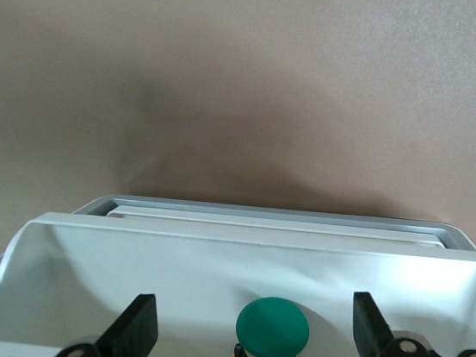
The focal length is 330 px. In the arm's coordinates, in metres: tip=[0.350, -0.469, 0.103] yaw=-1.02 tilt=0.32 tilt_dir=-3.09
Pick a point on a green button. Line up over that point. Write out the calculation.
Green button: at (273, 329)
Going straight down, the gripper lands at: (264, 276)
Error right in the picture ≈ 0.008 m
Error up in the picture ≈ -0.017 m
Picture right, in the arm's axes = (cos(yaw), sin(yaw)) = (cos(-1.02), sin(-1.02)) = (0.523, -0.852)
Picture up, in the arm's axes = (-sin(yaw), cos(yaw)) = (0.852, 0.523)
Move = error right · picture right + error up · picture up = 0.008 · (0.523, -0.852) + (-0.017) · (0.852, 0.523) = (-0.010, -0.016) m
Target = tip + move = (0.350, -0.469) + (-0.010, -0.016) = (0.340, -0.485) m
Length of the move = √((-0.010)² + (-0.016)²) = 0.019 m
Lined up before moving (within 0.02 m)? 0.019 < 0.02, so yes
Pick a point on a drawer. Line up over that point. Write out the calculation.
Drawer: at (259, 265)
Going straight down, the gripper lands at: (264, 276)
Error right in the picture ≈ -0.002 m
Error up in the picture ≈ 0.007 m
Picture right, in the arm's axes = (cos(yaw), sin(yaw)) = (cos(-1.02), sin(-1.02)) = (0.523, -0.852)
Picture up, in the arm's axes = (-sin(yaw), cos(yaw)) = (0.852, 0.523)
Move = error right · picture right + error up · picture up = -0.002 · (0.523, -0.852) + 0.007 · (0.852, 0.523) = (0.005, 0.005) m
Target = tip + move = (0.350, -0.469) + (0.005, 0.005) = (0.355, -0.464) m
Length of the move = √(0.005² + 0.005²) = 0.007 m
Lined up before moving (within 0.02 m)? 0.007 < 0.02, so yes
